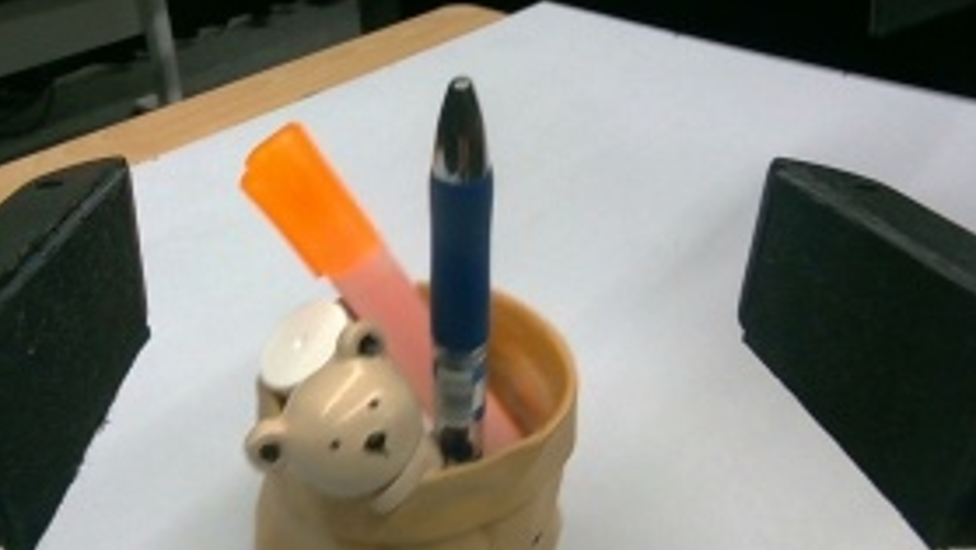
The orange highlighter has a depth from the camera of 18.2 centimeters.
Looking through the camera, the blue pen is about 13.8 centimeters away.
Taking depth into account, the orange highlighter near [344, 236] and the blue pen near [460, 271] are 5.0 centimeters apart.
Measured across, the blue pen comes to 1.0 centimeters.
